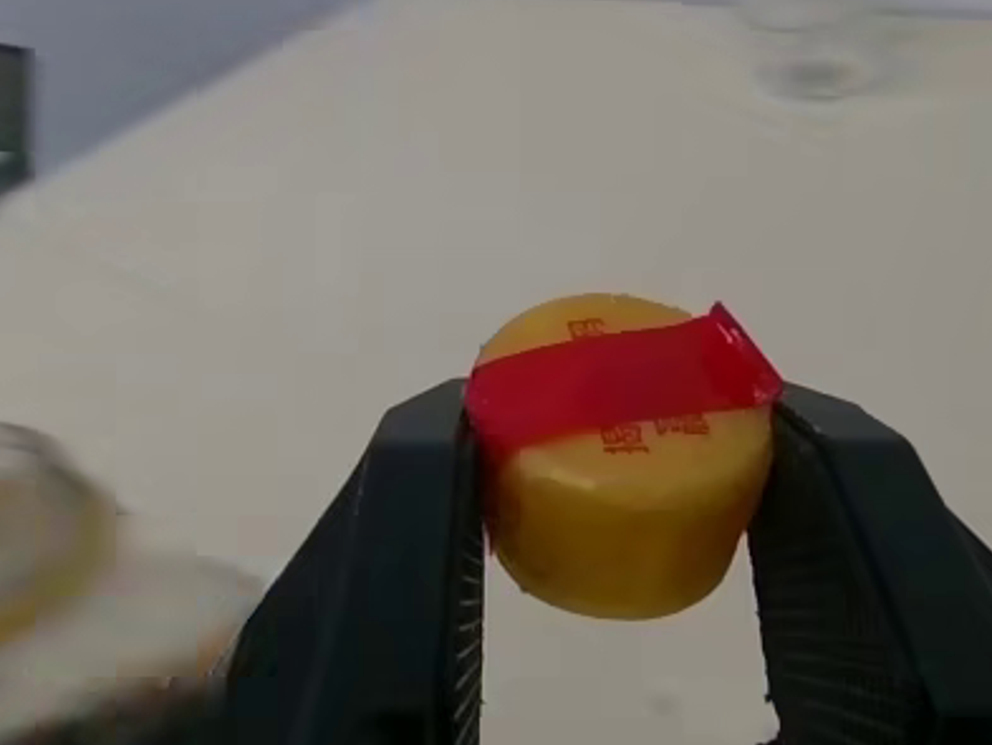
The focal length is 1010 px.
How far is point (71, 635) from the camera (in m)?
0.13
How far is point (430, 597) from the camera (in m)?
0.06
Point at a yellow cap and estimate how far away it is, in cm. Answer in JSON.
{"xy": [624, 488], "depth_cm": 7.9}
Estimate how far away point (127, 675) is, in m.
0.13
